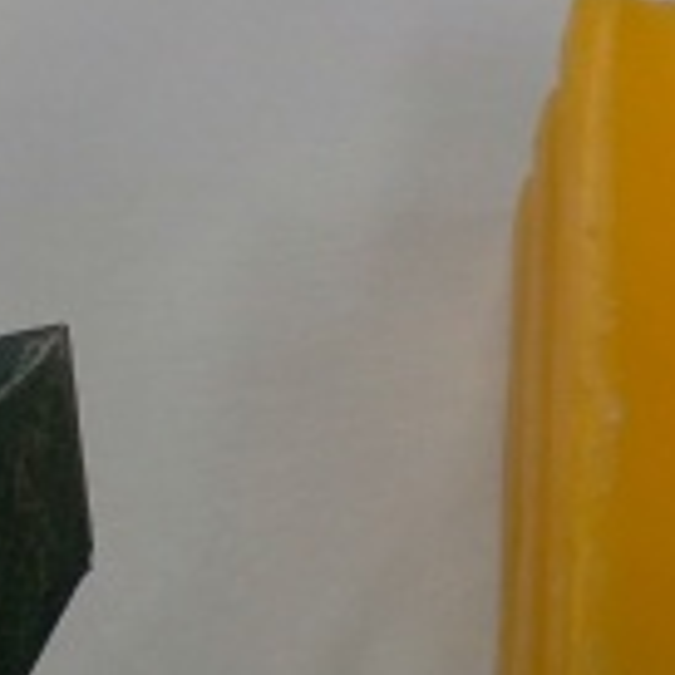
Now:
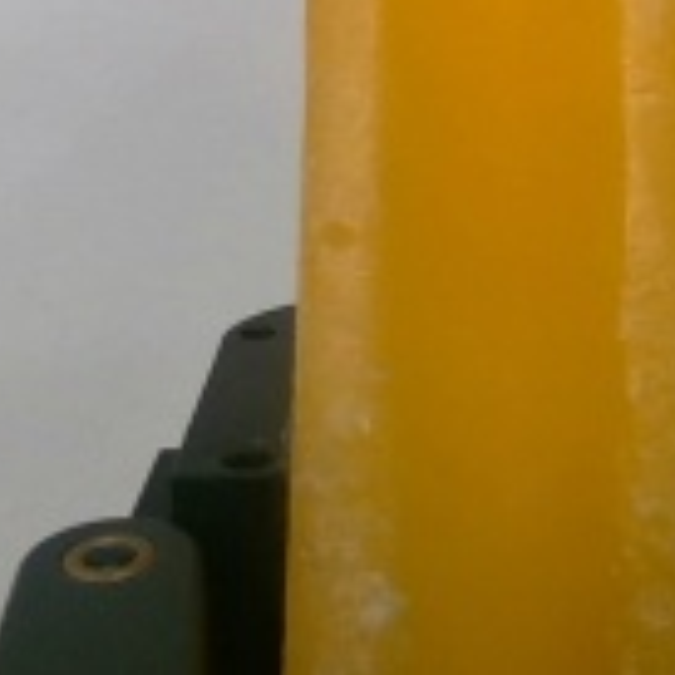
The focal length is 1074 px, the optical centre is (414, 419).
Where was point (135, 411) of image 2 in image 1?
out of view
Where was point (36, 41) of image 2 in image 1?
out of view
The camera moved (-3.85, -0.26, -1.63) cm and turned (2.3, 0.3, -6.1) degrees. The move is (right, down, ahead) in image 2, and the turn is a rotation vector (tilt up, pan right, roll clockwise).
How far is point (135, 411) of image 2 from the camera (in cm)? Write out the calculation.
In image 1: out of view, so can't triangulate
Depth by eye ~ 21.3 cm
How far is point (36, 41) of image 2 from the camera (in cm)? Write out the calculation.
In image 1: out of view, so can't triangulate
Depth by eye ~ 23.9 cm
